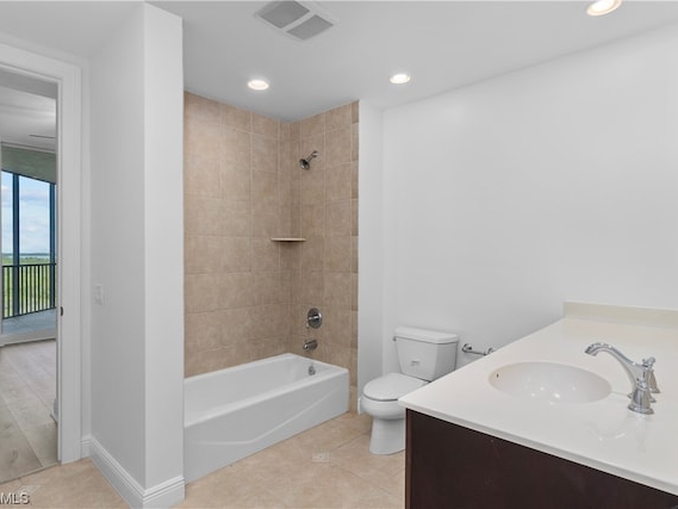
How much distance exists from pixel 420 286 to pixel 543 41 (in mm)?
1717

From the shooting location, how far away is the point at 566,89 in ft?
7.74

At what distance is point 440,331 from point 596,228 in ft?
3.93

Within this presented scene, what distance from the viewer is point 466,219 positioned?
9.17 ft

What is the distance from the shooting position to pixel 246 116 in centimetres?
330

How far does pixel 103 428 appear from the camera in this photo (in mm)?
2265

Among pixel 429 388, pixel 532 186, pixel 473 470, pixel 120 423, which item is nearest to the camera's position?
pixel 473 470

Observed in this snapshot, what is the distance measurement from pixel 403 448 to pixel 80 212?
2429 mm

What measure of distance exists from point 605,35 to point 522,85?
1.57 ft

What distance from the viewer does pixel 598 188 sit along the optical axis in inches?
88.9

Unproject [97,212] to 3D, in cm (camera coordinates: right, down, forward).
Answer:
(-140, -24, 229)

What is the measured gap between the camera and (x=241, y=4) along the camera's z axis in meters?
1.84

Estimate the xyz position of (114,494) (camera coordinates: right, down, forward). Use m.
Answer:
(-1.15, 1.23, 2.03)

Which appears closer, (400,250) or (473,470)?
(473,470)

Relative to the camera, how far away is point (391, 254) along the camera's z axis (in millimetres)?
3214

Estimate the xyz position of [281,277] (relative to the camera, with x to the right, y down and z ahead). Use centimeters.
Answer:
(-51, 20, 359)

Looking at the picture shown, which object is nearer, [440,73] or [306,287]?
[440,73]

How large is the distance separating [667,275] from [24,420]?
13.6ft

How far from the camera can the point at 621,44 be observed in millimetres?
2180

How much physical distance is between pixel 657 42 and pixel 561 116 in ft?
1.69

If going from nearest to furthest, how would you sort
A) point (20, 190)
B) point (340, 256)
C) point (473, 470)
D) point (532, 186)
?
point (473, 470)
point (532, 186)
point (340, 256)
point (20, 190)

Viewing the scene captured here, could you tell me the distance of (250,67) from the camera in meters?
2.50

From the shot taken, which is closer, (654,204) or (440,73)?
(654,204)
